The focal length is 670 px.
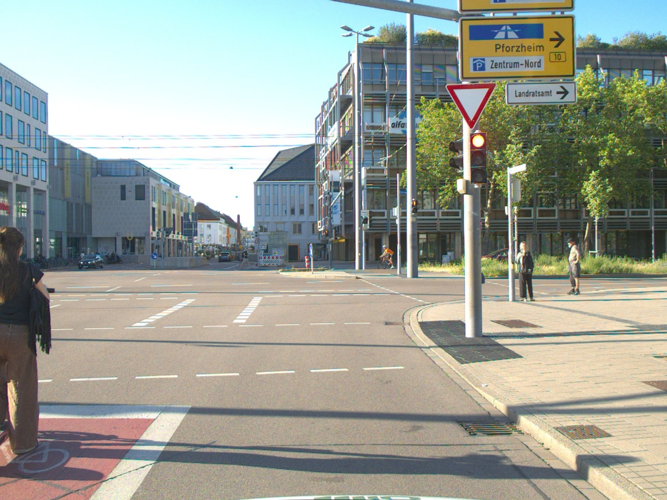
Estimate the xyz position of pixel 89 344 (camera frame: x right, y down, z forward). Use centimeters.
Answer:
(-372, 138, 1025)

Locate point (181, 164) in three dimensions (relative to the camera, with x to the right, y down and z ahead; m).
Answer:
(-8.20, -4.38, 36.29)

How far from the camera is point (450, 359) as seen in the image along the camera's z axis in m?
9.14

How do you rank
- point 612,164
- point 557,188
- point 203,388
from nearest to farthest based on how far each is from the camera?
point 203,388
point 612,164
point 557,188

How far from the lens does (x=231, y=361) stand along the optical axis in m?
8.92

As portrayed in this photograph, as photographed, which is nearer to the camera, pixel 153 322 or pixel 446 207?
pixel 153 322

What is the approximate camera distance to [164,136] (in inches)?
1312

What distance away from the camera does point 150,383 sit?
7.58 metres

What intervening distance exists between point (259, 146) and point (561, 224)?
137ft

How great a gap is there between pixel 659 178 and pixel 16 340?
244 feet

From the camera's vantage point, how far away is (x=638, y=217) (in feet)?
230

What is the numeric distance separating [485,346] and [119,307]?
407 inches

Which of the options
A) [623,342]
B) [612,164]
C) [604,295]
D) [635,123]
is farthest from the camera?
[635,123]

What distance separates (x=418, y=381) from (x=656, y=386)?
97.7 inches

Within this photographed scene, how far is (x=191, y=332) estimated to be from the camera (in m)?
11.7

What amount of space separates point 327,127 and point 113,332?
219 feet

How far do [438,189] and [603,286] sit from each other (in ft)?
144

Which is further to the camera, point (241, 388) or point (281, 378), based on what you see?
point (281, 378)

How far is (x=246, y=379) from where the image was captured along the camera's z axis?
773 centimetres

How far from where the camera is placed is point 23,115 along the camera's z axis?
78.2 meters

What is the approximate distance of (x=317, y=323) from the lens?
43.6ft

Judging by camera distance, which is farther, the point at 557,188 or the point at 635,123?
the point at 557,188

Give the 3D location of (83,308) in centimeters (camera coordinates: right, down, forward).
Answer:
(-625, 139, 1681)
